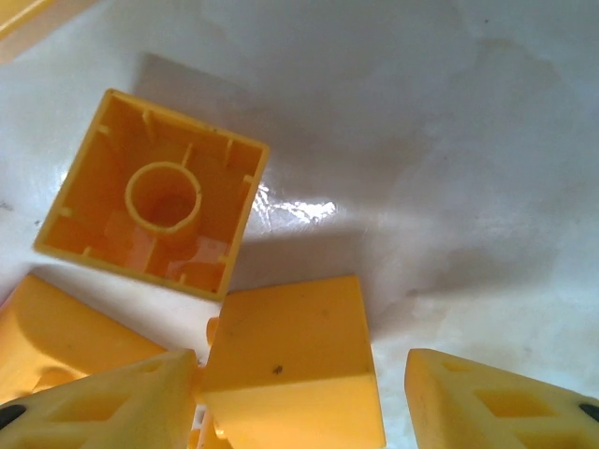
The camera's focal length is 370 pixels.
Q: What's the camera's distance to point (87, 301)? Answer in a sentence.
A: The range from the camera to point (87, 301) is 10.8 cm.
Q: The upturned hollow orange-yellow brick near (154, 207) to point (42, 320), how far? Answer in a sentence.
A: The distance from the upturned hollow orange-yellow brick near (154, 207) to point (42, 320) is 5.1 cm.
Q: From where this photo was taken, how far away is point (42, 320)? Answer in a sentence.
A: Point (42, 320) sits 9.7 cm from the camera.
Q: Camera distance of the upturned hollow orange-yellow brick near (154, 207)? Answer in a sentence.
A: The depth of the upturned hollow orange-yellow brick near (154, 207) is 7.9 cm.
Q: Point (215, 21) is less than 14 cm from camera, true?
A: Yep.
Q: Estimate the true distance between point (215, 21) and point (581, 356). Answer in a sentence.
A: Point (215, 21) and point (581, 356) sit about 14.4 cm from each other.
